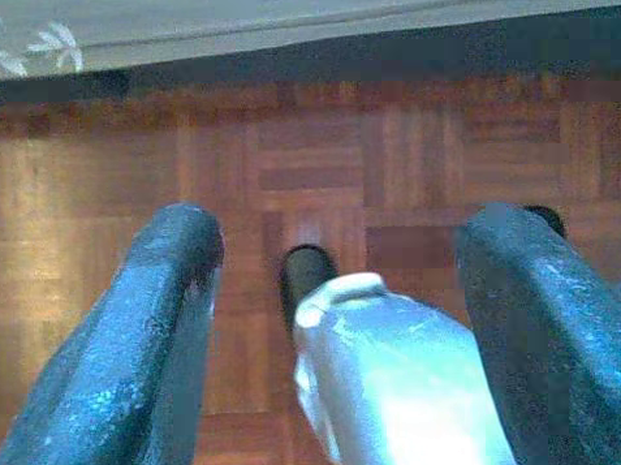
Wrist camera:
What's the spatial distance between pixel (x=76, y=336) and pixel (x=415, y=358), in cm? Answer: ~13.8 centimetres
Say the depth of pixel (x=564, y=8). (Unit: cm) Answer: ~35.9 centimetres
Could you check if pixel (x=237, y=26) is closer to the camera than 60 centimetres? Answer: yes
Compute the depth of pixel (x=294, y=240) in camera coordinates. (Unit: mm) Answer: ~662 millimetres
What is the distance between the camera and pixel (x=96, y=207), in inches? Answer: ~25.2 inches
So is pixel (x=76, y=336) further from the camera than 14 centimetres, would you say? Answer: no
